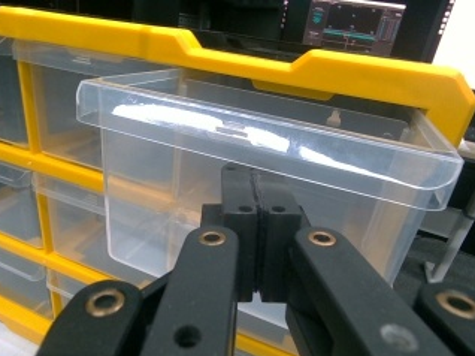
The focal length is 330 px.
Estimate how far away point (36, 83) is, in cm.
22.1
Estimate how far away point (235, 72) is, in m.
0.157
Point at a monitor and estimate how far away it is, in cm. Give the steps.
Pixel: (354, 23)
Edges: (306, 19), (398, 31)
Size in pixels = √((398 - 306)² + (31 - 19)²) = 93 px
Physical size ≈ 34.0 cm
Depth = focal length · physical size / size in pixels = 330 · 34.0 / 93 = 120.6 cm
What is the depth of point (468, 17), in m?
1.132
